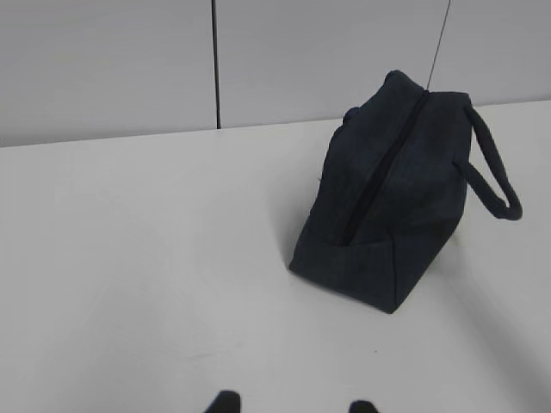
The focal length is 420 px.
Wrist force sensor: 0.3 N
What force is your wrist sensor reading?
My wrist force sensor reads 0.3 N.
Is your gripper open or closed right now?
My gripper is open, with a gap between its two fingertips.
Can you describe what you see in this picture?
A dark zippered fabric bag with a loop handle sits on a plain white surface in front of pale panels, with two dark gripper tips at the bottom edge.
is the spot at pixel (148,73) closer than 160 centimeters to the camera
yes
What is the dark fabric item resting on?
A white surface
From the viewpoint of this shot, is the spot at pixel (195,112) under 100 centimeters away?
yes
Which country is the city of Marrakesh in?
Morocco
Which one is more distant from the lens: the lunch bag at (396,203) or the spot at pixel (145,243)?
spot at pixel (145,243)
